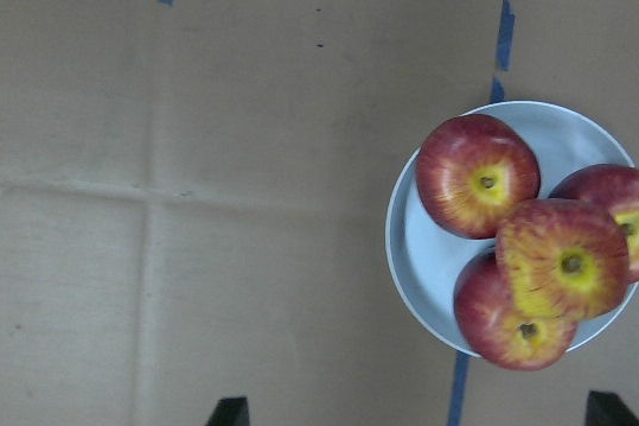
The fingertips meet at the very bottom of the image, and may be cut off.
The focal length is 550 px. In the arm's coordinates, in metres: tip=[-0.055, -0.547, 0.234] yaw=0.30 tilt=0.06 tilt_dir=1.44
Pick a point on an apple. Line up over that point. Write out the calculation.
Apple: at (478, 167)
Going straight down, the gripper lands at: (385, 273)
Gap right in the picture ≈ 0.054 m
Gap up in the picture ≈ 0.073 m
Picture right, in the arm's axes = (cos(yaw), sin(yaw)) = (cos(0.30), sin(0.30)) = (0.955, 0.296)
Picture up, in the arm's axes = (-sin(yaw), cos(yaw)) = (-0.296, 0.955)
Move = gap right · picture right + gap up · picture up = 0.054 · (0.955, 0.296) + 0.073 · (-0.296, 0.955) = (0.030, 0.086) m
Target = tip + move = (-0.055, -0.547) + (0.030, 0.086) = (-0.025, -0.461) m
Length of the move = √(0.030² + 0.086²) = 0.091 m
Lined up before the move (within 0.02 m)? 0.091 ≥ 0.02, so no
